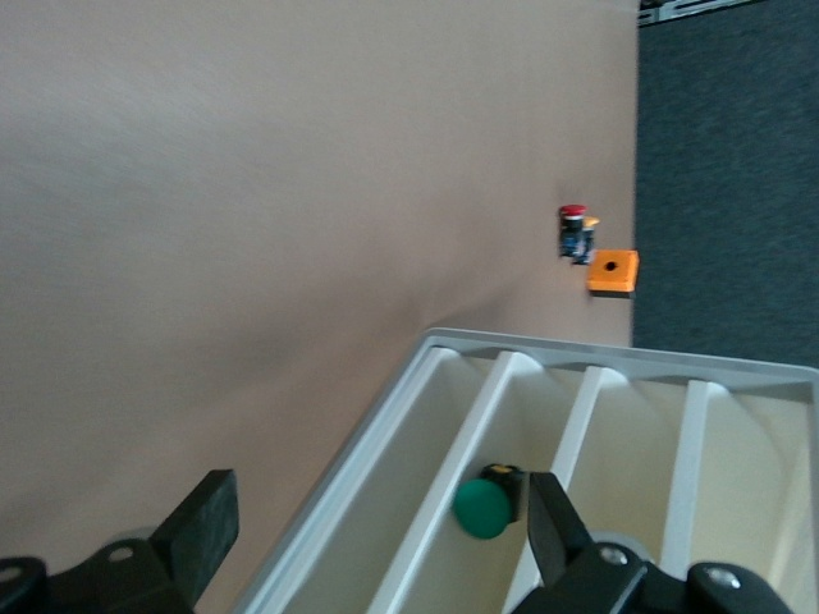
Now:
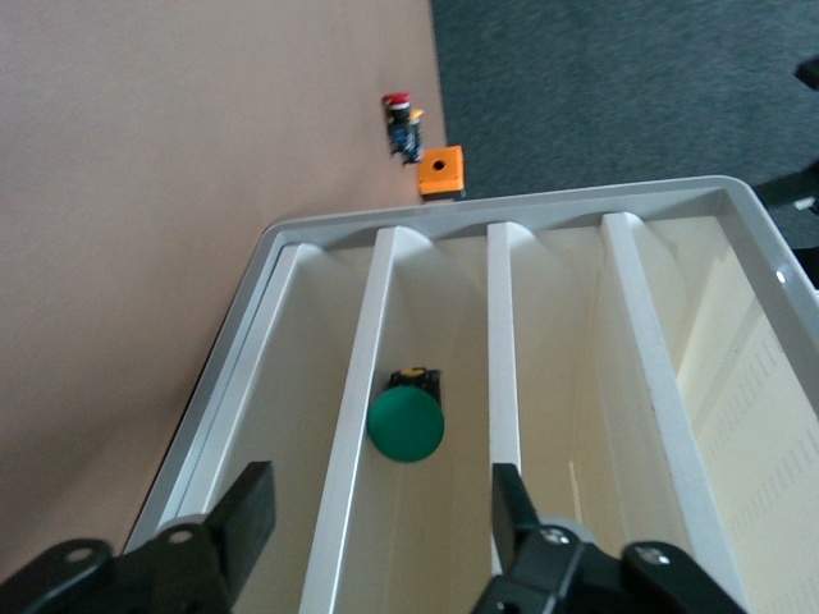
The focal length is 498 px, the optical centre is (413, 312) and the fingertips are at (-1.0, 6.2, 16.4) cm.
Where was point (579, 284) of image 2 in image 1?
[668, 428]
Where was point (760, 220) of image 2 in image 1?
out of view
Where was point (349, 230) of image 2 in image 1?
[483, 346]
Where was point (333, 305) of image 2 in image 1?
[460, 397]
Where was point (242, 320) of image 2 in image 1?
[386, 399]
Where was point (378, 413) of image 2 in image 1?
[464, 494]
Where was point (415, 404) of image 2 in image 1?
[493, 495]
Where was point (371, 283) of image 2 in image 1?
[483, 393]
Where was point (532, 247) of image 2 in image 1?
[625, 391]
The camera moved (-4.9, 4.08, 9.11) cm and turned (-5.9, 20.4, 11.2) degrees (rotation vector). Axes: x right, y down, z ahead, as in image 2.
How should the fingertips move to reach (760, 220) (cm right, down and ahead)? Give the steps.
Match in image 1: out of view, so can't triangulate
Depth by eye ≈ 25.5 cm
Right of the camera ≈ 18.0 cm
Down from the camera ≈ -4.8 cm
From the fingertips = (right, down, depth) − fingertips = (18.0, -4.8, 25.5) − (-1.0, 6.2, 16.4) = (19.0, -11.0, 9.1) cm
Between the fingers? no
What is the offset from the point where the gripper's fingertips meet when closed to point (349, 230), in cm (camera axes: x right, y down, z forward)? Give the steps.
Match in image 1: (483, 346)
Lens distortion: small
Without the rotation = (483, 346) rotated by (5.9, -20.4, -11.2) degrees = (305, 298)
Parallax in y = 298 − 230 = 68 px
Pixels from centre = 298 − 312 = -14 px
Depth = (focal length × move down − pixels from centre × move ahead) / parallax = (498 × 4.08 − (-14) × 9.11) / 68 = (2031.84 − (-127.54)) / 68 = 2159.38 / 68 = 31.8 cm
Right of the camera = (x − centre x) × depth / focal length = (349 − 413) × 31.8 / 498 = -4.1 cm
Down from the camera = (y − centre y) × depth / focal length = (230 − 312) × 31.8 / 498 = -5.2 cm
From the fingertips = (right, down, depth) − fingertips = (-4.1, -5.2, 31.8) − (-1.0, 6.2, 16.4) = (-3.1, -11.4, 15.4) cm
Between the fingers? no
